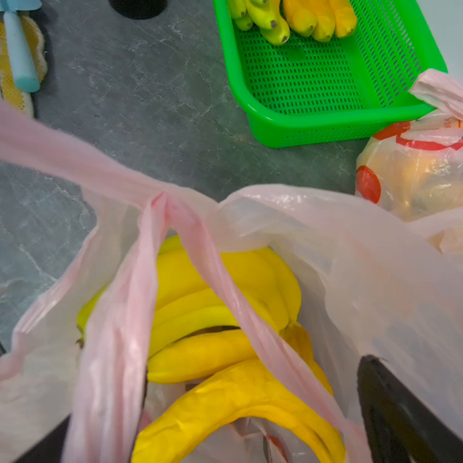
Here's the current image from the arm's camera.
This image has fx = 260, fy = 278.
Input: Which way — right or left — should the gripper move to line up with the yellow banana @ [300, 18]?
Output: right
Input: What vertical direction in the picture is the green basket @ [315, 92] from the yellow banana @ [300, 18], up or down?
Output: down
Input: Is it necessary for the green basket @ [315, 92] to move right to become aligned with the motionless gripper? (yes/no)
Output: no
